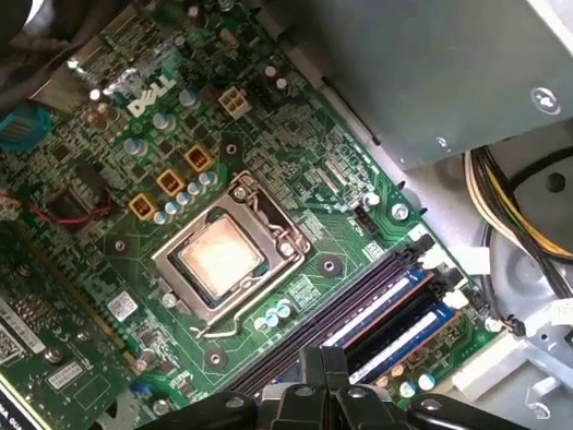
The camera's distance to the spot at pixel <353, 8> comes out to 13.0 cm.
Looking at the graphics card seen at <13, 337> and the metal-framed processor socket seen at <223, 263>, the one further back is the metal-framed processor socket.
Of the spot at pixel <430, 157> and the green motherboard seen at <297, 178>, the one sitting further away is the green motherboard seen at <297, 178>.
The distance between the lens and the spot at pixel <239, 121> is 21.3 cm.
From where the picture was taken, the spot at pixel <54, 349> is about 17.2 cm away.
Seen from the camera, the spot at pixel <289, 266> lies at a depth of 21.2 cm.
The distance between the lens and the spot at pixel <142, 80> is 21.6 cm.
